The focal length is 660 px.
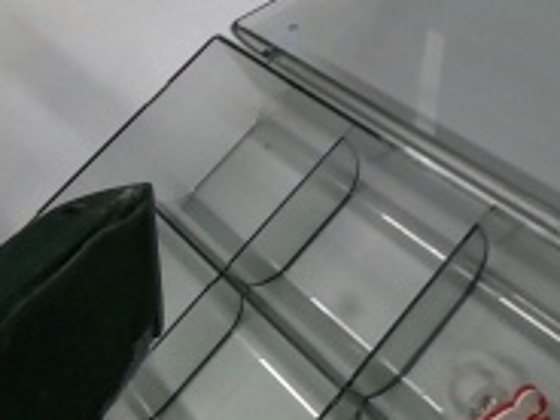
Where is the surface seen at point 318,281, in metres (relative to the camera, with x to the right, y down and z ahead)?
(0.014, 0.024, 0.231)

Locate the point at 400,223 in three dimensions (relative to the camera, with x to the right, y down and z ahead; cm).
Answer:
(4.1, 0.5, 22.5)

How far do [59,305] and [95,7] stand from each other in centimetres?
33.8

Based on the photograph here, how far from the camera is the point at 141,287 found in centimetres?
8.4

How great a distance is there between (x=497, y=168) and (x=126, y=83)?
0.19 meters

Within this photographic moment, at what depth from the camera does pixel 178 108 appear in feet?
0.82

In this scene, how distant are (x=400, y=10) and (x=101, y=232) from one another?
0.738 ft

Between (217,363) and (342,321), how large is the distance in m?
0.05

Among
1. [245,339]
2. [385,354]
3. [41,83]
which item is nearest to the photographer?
[385,354]

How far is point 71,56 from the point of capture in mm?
364

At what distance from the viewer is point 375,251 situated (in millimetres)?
225

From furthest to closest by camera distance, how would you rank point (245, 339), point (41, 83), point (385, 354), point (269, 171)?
point (41, 83) > point (269, 171) > point (245, 339) > point (385, 354)

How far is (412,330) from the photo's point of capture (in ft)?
0.68

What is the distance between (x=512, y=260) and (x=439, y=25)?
0.354ft

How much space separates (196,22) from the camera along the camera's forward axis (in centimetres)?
33.0

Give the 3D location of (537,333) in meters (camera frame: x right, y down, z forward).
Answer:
(0.075, 0.036, 0.187)

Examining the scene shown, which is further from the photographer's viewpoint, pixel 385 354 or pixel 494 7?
pixel 494 7

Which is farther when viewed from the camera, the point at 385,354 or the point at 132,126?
the point at 132,126

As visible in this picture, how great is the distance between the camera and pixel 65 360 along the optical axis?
0.234 feet

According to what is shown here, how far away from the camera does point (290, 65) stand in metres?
0.22

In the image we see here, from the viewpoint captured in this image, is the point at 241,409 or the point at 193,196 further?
the point at 193,196

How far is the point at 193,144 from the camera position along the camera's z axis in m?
0.26

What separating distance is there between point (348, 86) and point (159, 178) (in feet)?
0.26
